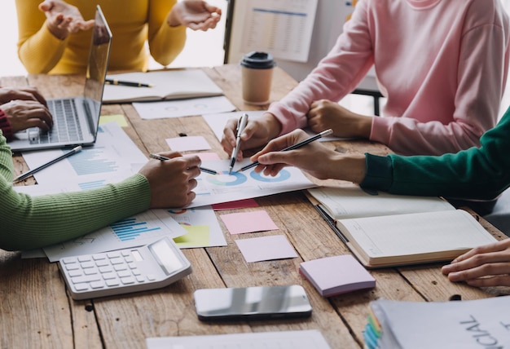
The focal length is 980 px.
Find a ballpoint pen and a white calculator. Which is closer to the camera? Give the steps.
Ballpoint pen: at (293, 147), depth ≈ 150.1 cm
White calculator: at (124, 270), depth ≈ 121.9 cm
Compare the depths: 121.9 < 150.1
Closer: white calculator
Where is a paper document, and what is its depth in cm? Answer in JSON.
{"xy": [119, 236], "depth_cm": 131.1}
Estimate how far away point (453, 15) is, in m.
1.673
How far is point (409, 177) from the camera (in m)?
1.459
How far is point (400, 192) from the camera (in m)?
1.460
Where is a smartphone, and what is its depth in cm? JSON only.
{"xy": [252, 302], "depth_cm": 117.7}
